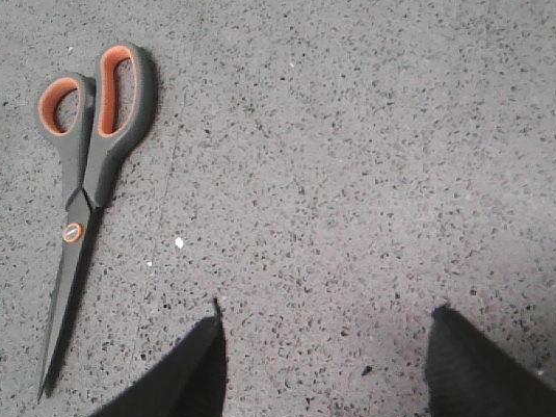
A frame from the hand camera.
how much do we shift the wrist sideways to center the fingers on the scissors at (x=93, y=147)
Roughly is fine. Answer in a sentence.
I need to move sideways to line up with the scissors at (x=93, y=147), and the move is 13 centimetres to the left.
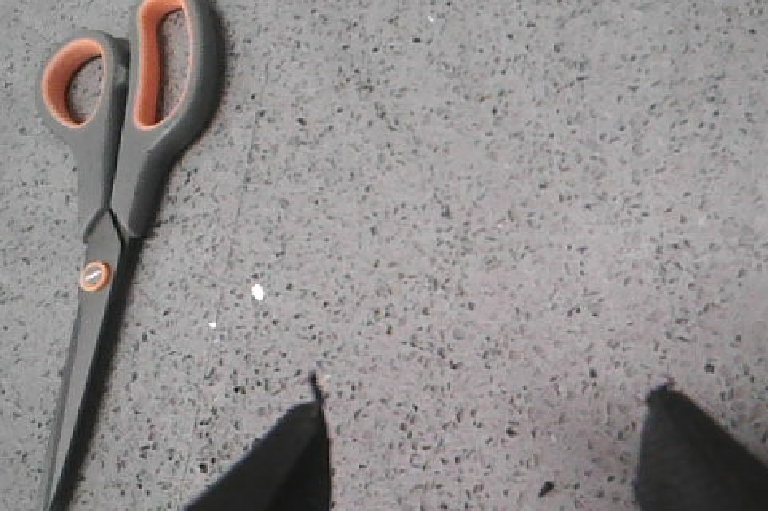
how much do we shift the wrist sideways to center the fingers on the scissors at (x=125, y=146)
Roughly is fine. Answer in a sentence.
I need to move sideways to line up with the scissors at (x=125, y=146), and the move is 13 centimetres to the left.
